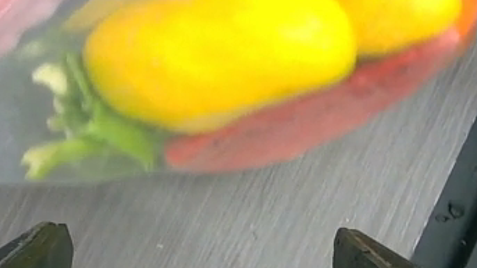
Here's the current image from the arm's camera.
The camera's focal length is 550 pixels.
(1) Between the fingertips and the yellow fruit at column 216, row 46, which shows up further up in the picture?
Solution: The yellow fruit at column 216, row 46.
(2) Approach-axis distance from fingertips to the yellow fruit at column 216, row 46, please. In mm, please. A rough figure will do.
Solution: Roughly 93 millimeters.
